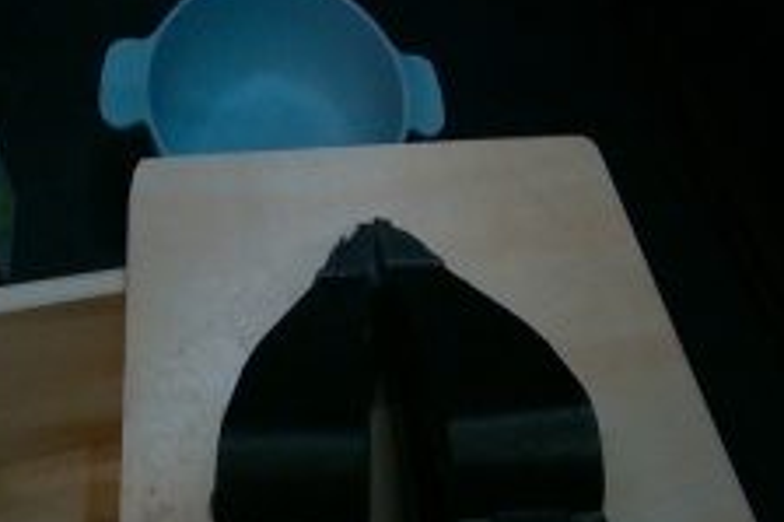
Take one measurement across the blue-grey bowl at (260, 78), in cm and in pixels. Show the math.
Actual size ≈ 13.9 cm
Opposite edges: (104, 69), (398, 52)
Apparent size = √((398 - 104)² + (69 - 52)²) = 294 px
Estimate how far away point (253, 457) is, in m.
0.071
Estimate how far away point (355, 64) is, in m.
0.299
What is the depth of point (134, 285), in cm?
13.4
